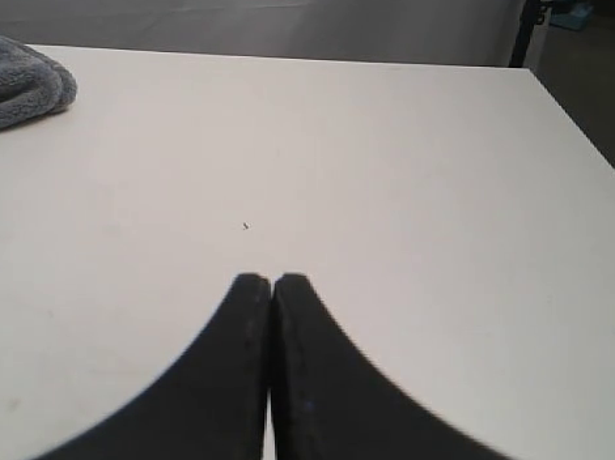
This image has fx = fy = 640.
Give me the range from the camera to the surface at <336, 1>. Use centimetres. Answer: About 107.1 cm
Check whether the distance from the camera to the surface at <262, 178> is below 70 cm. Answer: Yes
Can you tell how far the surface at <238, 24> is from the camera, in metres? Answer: About 1.077 m
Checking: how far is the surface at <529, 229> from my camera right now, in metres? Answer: About 0.464 m
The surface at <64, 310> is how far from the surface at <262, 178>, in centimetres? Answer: About 18.3 cm
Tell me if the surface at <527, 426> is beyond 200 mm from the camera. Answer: Yes
